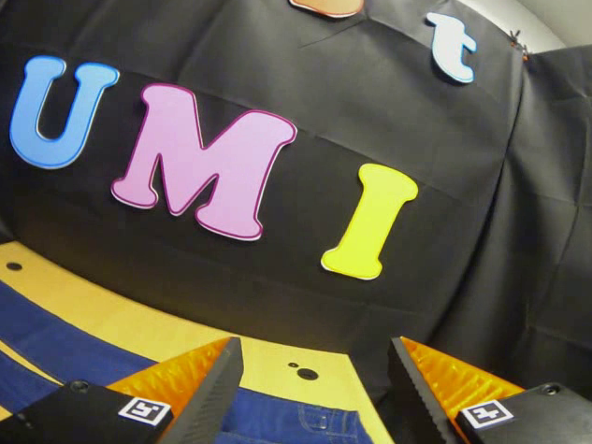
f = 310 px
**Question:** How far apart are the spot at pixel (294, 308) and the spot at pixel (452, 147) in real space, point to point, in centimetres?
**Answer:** 63.2 cm.

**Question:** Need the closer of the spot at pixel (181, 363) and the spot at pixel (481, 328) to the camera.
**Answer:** The spot at pixel (181, 363).

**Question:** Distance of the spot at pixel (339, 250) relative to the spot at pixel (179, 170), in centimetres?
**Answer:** 41.8 cm.

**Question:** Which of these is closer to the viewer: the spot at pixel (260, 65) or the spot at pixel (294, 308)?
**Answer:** The spot at pixel (260, 65).

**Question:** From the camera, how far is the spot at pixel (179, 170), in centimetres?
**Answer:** 61.7 cm.

